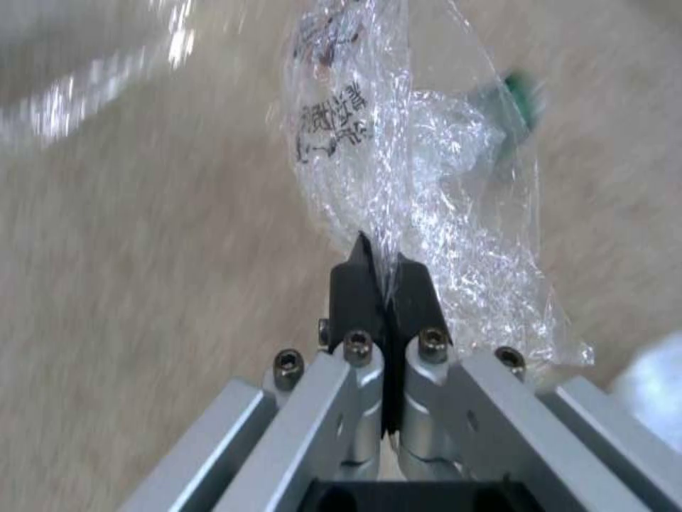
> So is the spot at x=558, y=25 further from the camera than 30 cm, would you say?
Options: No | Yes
Yes
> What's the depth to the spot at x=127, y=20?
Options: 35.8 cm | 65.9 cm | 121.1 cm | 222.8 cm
35.8 cm
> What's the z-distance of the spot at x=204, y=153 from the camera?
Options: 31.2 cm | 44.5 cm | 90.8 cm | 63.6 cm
31.2 cm
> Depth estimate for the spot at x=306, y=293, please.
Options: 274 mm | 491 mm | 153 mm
274 mm
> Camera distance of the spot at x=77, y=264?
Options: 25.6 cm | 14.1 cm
25.6 cm
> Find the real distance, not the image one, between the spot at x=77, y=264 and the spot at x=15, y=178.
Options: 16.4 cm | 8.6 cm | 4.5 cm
8.6 cm
